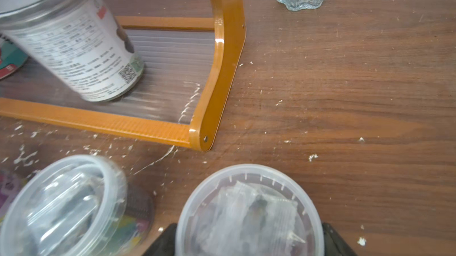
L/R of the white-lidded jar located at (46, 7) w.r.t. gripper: left
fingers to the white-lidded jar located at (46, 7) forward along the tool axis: 0.108 metres
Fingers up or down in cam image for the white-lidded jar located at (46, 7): up
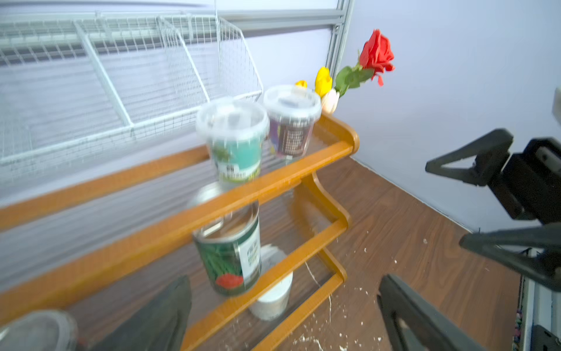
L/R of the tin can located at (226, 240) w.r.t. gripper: left
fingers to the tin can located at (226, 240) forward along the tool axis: 0.075 metres
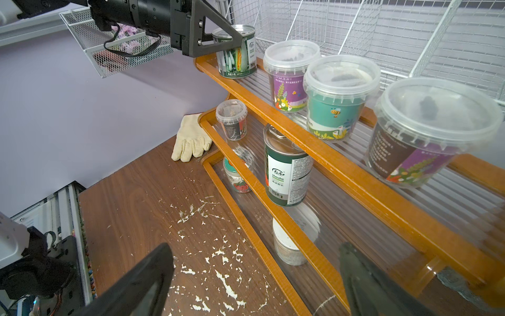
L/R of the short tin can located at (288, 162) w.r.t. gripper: right
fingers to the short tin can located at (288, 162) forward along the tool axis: 0.132 metres
